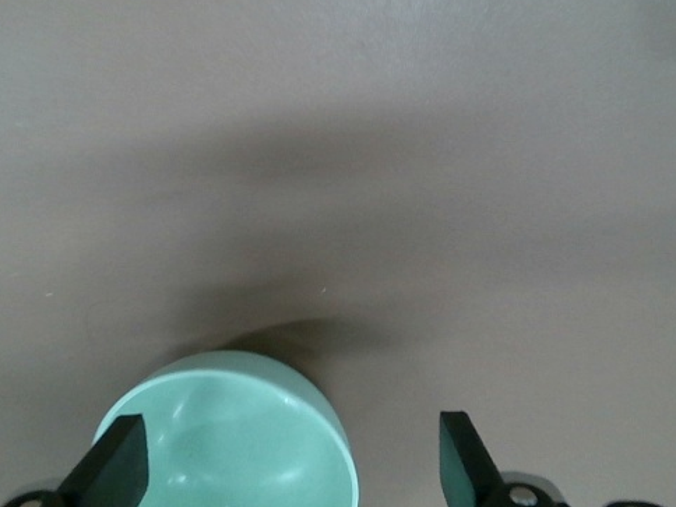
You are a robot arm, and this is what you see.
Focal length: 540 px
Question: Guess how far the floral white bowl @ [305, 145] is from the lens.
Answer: no floral white bowl visible

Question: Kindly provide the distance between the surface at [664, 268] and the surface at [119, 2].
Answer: about 29.4 cm

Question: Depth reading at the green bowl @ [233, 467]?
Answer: about 32.2 cm

